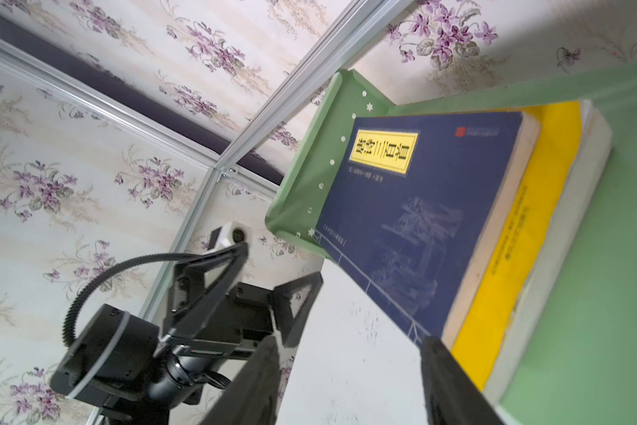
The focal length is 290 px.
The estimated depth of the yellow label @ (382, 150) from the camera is 25 cm.
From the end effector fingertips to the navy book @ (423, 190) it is 12 cm.
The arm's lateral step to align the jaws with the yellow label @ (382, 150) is 3 cm to the right.
